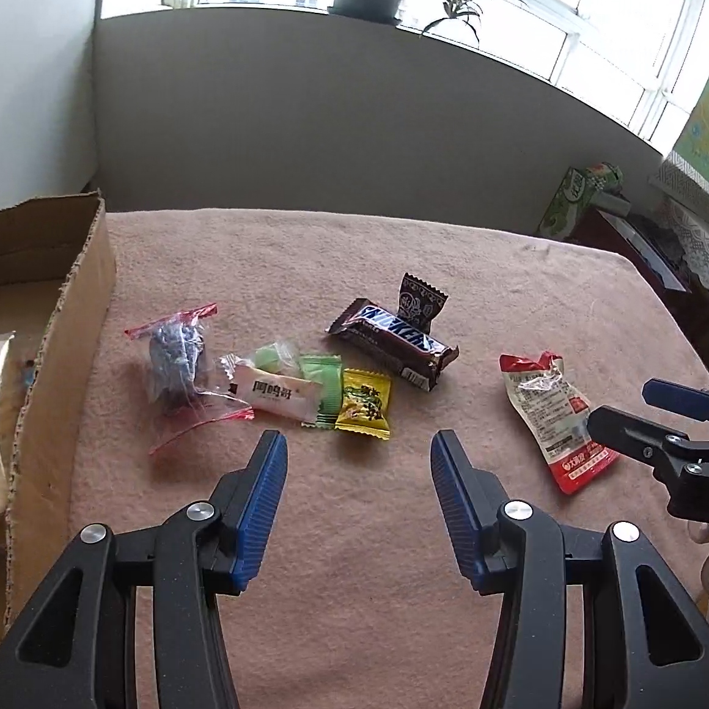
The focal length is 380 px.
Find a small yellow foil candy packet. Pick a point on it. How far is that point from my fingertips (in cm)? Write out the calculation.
Where the fingertips would meet: at (358, 440), depth ≈ 13.1 cm
Small yellow foil candy packet: at (364, 389), depth ≈ 20.8 cm
Forward = object depth − fingertip depth = 20.8 − 13.1 = 7.7 cm
Right of the fingertips ≈ 0.3 cm
Down from the fingertips ≈ -0.9 cm
Distance = √(forward² + right² + down²) = √(7.7² + 0.3² + (-0.9)²) = 7.8 cm
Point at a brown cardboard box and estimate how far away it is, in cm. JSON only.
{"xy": [55, 276], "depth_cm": 20.5}
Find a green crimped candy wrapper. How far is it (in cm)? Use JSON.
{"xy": [323, 370], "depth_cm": 21.1}
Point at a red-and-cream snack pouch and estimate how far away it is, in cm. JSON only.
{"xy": [544, 398], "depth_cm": 22.6}
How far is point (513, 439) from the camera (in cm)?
21.1
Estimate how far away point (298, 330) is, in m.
0.231
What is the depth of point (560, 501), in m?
0.185
